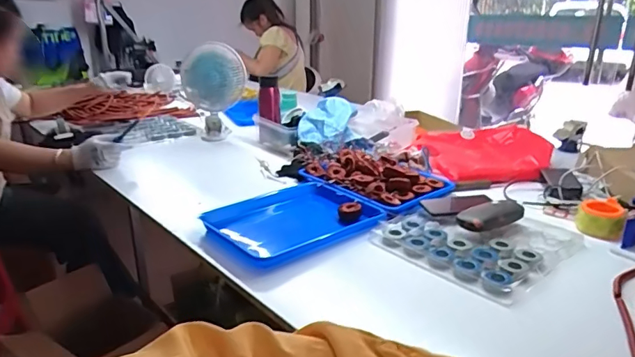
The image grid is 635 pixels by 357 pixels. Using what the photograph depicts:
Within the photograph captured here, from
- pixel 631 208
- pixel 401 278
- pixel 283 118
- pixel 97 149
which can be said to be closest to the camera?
pixel 401 278

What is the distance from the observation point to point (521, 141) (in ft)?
4.521

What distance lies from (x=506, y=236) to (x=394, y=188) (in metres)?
0.261

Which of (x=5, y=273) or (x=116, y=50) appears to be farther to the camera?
(x=116, y=50)

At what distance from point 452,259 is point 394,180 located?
288mm

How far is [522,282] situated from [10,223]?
4.671ft

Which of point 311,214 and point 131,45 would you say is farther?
point 131,45

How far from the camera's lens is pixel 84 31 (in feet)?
7.639

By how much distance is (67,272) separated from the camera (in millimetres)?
1486

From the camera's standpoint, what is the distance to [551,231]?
3.118 feet

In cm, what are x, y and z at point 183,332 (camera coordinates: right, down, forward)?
(-8.8, 10.2, 31.7)

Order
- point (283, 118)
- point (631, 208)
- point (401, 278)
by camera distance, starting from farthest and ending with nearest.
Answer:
point (283, 118) > point (631, 208) > point (401, 278)

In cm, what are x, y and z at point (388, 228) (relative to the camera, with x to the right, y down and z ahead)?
(13.9, 9.8, 94.3)

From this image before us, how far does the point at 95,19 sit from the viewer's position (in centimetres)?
226.8

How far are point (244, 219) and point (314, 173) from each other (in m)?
0.266

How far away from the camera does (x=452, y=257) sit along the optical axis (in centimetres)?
84.5

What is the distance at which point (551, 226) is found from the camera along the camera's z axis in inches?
37.98

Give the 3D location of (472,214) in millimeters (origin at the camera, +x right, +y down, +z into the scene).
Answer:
(307, 71, 951)

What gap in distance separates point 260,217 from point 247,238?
0.195 feet

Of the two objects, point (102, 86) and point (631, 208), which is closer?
point (631, 208)

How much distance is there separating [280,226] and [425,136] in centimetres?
57.6

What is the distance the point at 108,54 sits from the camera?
7.541 ft

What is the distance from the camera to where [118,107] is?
5.958ft
